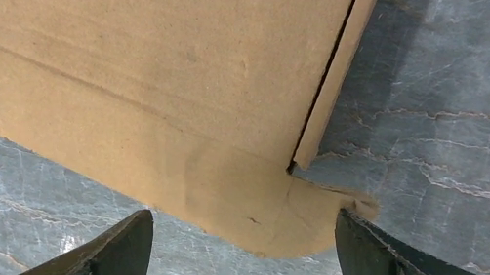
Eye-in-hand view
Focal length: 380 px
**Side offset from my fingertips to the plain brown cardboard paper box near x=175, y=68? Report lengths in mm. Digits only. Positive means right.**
-25

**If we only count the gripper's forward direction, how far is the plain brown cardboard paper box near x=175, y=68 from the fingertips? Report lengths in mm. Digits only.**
42

